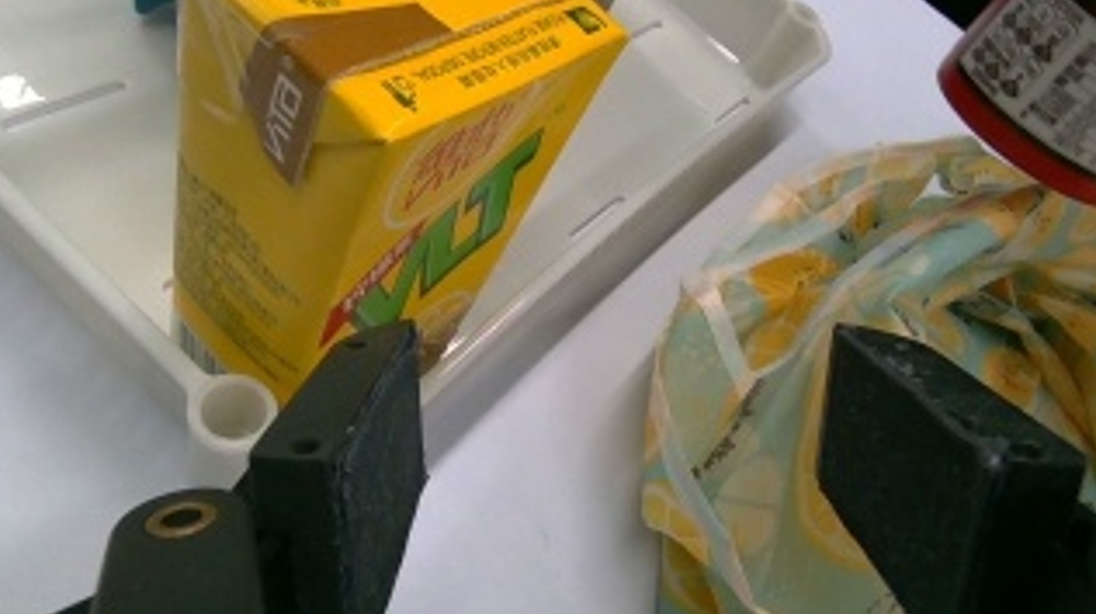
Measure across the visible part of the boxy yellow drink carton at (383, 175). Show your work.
True size ≈ 7.2 cm
Edges: (178, 175), (546, 175)
Size in pixels = 546 − 178 = 368 px
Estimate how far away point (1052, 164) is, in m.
0.19
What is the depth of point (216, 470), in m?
0.15
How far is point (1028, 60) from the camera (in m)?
0.19
